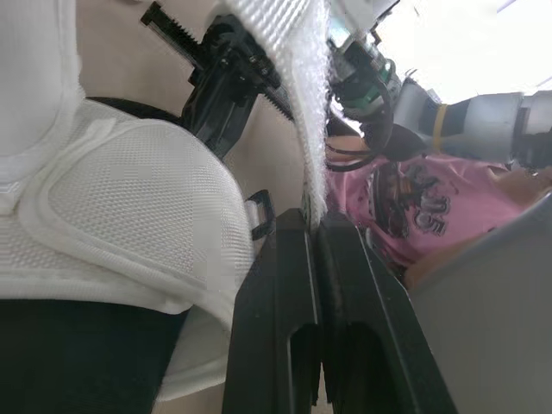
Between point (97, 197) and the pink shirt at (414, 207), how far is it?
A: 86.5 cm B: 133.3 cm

A

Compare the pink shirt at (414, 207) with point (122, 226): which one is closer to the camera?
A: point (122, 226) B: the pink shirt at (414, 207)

A

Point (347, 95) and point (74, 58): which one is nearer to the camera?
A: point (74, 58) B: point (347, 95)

A

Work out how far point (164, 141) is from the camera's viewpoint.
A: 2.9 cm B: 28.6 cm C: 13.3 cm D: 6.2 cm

C

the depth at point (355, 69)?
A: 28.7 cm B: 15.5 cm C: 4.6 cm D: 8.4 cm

A

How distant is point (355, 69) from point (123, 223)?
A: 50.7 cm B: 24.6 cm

B

